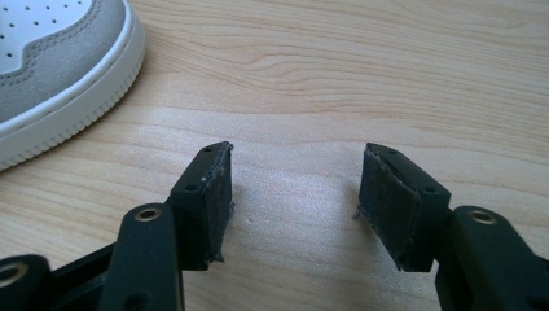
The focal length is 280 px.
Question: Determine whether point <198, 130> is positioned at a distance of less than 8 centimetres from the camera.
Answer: no

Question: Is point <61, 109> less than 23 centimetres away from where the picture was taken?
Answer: yes

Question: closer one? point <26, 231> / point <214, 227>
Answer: point <214, 227>

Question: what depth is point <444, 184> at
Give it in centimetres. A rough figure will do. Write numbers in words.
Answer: eleven centimetres

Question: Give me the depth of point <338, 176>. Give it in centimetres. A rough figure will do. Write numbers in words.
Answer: eleven centimetres

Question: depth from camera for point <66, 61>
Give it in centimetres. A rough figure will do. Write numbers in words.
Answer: eleven centimetres

